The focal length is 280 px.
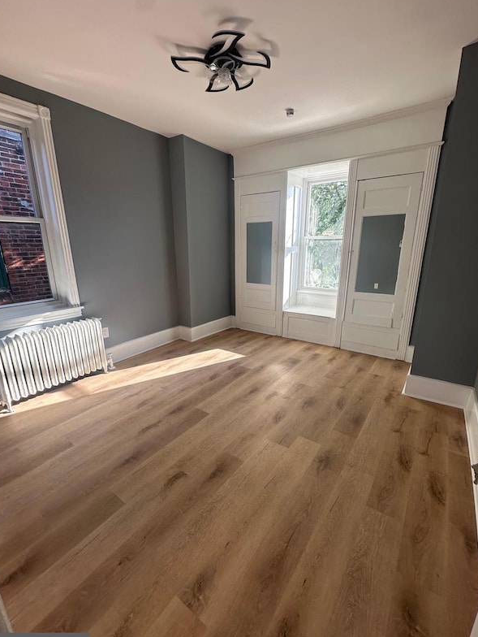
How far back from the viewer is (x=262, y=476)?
1.70 metres

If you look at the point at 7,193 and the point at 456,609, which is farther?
the point at 7,193

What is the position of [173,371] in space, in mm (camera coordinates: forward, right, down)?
(3138, -731, 597)

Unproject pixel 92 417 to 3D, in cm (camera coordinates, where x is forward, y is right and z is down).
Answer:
(231, -121, 82)

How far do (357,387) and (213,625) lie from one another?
85.9 inches

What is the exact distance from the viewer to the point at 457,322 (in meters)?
2.30

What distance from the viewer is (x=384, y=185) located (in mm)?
3218

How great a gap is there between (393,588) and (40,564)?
1.50 meters

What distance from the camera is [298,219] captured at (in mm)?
4347

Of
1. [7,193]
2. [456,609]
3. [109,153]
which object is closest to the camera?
[456,609]

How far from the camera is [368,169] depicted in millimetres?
3271

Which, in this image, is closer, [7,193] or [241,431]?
[241,431]

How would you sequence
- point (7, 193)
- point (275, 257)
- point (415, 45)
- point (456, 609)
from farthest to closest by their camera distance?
point (275, 257), point (7, 193), point (415, 45), point (456, 609)

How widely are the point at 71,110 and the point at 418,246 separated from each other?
3.74 metres

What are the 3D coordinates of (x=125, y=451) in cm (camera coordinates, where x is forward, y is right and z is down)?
(192, -78, 91)

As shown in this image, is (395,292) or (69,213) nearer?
(69,213)

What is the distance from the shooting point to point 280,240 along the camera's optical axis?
405cm

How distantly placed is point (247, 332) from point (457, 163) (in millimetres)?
3155

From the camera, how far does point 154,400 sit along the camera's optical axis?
101 inches

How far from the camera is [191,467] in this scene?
1.77 metres

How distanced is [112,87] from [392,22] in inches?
84.5

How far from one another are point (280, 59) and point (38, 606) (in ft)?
11.0

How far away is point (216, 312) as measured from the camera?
4492 mm
